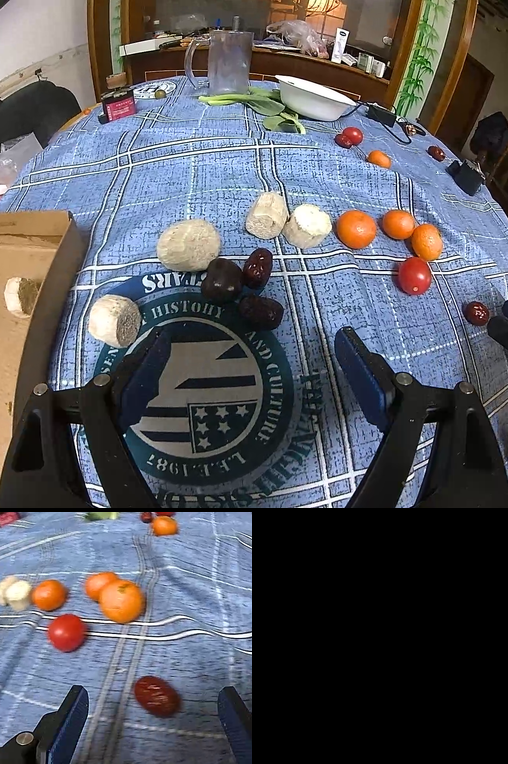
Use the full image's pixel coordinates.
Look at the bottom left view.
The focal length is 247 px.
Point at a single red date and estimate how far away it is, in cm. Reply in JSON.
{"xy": [156, 696], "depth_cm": 14.1}
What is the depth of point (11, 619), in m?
0.238
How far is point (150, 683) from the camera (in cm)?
14.8
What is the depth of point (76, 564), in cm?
29.0
